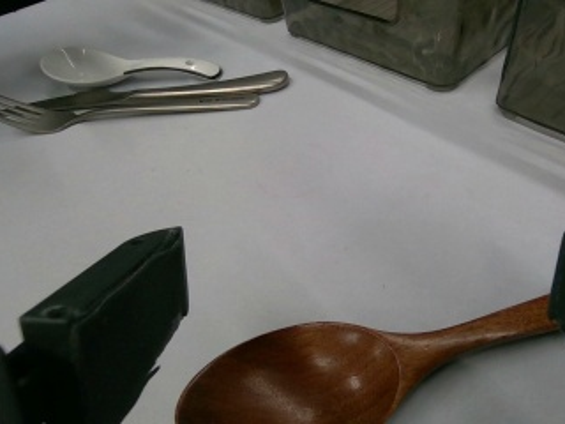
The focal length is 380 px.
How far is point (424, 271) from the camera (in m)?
0.143
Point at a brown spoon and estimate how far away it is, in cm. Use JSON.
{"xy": [322, 373], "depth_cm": 11.6}
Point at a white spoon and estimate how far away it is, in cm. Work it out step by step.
Location: (80, 66)
Edge pixels: (41, 67), (219, 67)
Size in pixels = 219 − 41 = 178 px
True size ≈ 13.1 cm
Distance = focal length × true size ÷ size in pixels = 380 × 13.1 ÷ 178 = 28.0 cm
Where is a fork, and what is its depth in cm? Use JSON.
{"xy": [30, 119], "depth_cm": 26.1}
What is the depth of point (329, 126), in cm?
20.9
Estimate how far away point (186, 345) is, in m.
0.139
